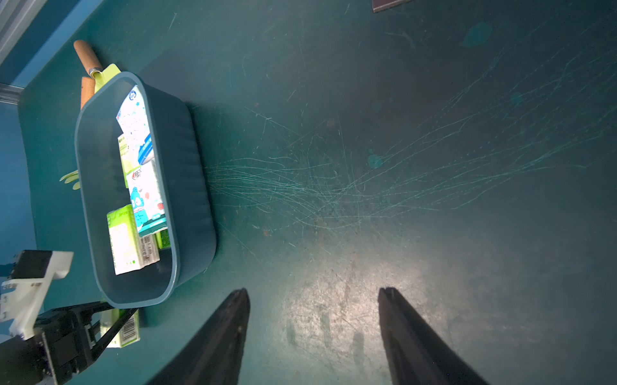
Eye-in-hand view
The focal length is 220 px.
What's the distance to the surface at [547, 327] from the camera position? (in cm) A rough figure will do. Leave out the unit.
15
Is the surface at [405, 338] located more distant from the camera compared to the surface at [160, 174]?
Nope.
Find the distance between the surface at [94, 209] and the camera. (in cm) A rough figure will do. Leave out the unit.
29
